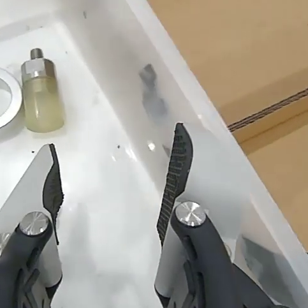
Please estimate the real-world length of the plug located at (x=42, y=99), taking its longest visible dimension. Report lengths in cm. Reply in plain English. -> The longest measurement of the plug located at (x=42, y=99) is around 6.0 centimeters.
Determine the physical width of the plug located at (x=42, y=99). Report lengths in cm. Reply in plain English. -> The physical width of the plug located at (x=42, y=99) comes out to 2.2 centimeters.
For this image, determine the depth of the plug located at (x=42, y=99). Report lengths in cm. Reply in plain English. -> The plug located at (x=42, y=99) is at a depth of 20.2 centimeters.
